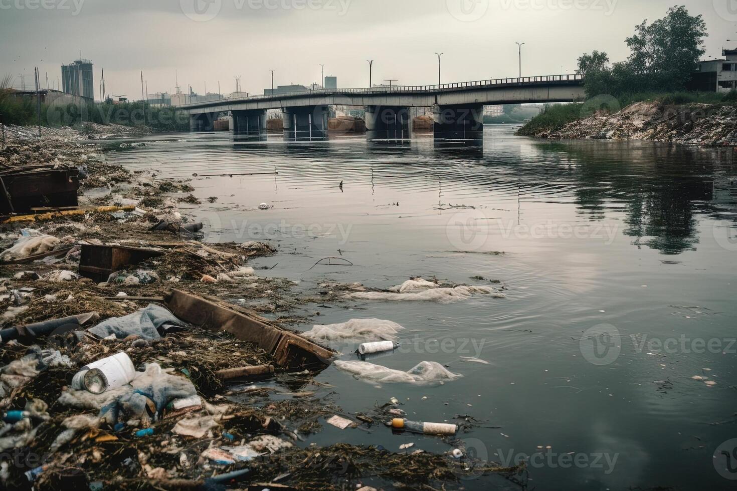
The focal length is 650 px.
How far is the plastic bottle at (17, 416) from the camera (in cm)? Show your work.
Opposite edges: (3, 416), (27, 416)
Real size ≈ 17.6 cm
Apparent size = 27 - 3 = 24 px
Depth = focal length * real size / apparent size = 650 * 17.6 / 24 = 476.7 cm
